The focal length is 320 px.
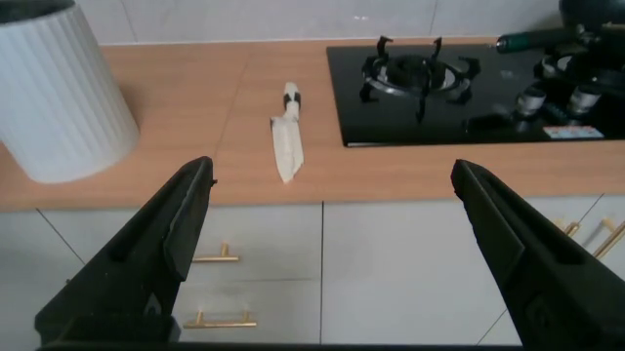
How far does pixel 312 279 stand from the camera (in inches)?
24.19

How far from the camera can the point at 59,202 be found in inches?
15.71

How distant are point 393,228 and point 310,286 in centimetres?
23.8

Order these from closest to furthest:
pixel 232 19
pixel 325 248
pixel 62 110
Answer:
pixel 62 110, pixel 325 248, pixel 232 19

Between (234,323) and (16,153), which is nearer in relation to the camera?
(16,153)

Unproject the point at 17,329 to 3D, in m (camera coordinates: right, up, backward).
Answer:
(-0.663, -0.349, -0.719)

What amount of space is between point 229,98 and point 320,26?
406 mm

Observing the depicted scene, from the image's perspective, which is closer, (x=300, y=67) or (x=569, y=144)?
(x=569, y=144)

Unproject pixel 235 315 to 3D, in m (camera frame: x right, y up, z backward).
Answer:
(-0.169, -0.318, -0.718)

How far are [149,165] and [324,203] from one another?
9.69 inches

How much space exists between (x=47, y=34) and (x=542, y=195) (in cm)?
61.2

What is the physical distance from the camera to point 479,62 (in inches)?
26.11

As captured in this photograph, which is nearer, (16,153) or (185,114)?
(16,153)

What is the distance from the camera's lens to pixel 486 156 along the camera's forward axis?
440 millimetres

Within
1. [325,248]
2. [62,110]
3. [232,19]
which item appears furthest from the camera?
[232,19]

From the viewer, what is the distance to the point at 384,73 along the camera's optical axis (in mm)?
625

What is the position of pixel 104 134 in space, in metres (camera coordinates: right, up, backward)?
(-0.278, 0.055, -0.427)

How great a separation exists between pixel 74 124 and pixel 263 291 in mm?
433

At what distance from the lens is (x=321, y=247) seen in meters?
0.530

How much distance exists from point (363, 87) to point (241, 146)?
260 mm

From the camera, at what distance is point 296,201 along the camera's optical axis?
41.3 centimetres

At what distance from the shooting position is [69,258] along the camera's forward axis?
20.12 inches

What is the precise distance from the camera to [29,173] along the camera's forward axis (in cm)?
40.5
